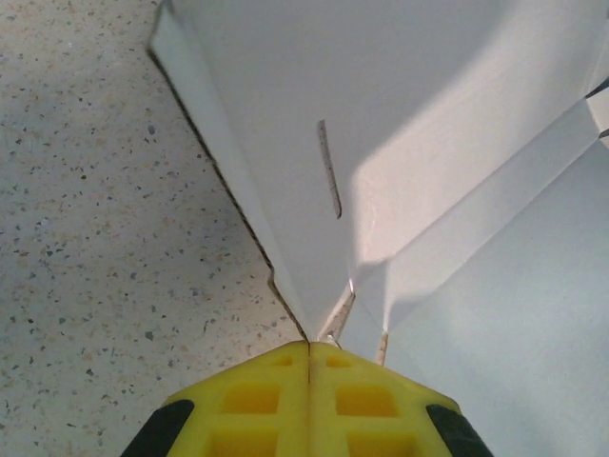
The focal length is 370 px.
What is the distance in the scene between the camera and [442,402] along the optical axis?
0.063 meters

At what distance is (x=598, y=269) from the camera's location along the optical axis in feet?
0.663

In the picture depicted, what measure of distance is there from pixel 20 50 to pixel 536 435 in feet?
1.079

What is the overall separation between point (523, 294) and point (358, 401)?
16.0 centimetres

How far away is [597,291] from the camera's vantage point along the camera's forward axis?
19.8cm

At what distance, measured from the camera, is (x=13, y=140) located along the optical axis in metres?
0.185

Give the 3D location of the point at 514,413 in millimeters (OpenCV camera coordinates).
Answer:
(100, 88, 174)

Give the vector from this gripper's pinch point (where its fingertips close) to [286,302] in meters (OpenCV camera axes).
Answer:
(-0.010, 0.001, 0.085)

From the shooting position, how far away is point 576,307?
194 millimetres

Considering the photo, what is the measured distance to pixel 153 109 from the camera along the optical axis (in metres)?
0.199

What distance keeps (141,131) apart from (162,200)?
4.1cm

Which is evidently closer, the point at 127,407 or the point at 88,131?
the point at 127,407

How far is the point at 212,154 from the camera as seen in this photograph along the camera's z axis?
0.189 metres

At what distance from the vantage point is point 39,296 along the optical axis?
0.165m

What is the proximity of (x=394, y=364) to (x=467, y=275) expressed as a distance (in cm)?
6.0

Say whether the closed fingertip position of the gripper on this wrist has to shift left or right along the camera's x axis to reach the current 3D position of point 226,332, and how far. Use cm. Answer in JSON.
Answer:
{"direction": "left", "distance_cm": 3.7}

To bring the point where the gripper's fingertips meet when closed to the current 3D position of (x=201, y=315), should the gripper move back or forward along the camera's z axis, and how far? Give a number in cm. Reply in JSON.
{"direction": "forward", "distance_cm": 7.9}

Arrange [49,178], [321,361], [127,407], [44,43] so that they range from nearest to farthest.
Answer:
[321,361]
[127,407]
[49,178]
[44,43]

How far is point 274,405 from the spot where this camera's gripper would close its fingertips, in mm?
24

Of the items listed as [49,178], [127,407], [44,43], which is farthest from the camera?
[44,43]

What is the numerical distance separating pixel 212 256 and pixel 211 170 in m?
0.046

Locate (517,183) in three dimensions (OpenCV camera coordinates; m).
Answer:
(0.122, -0.026, 0.211)

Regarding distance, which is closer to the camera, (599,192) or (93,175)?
(93,175)

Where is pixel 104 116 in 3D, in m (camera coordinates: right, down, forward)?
(-0.106, -0.059, 0.195)

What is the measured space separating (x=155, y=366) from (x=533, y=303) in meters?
0.189

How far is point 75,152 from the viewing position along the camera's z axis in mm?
187
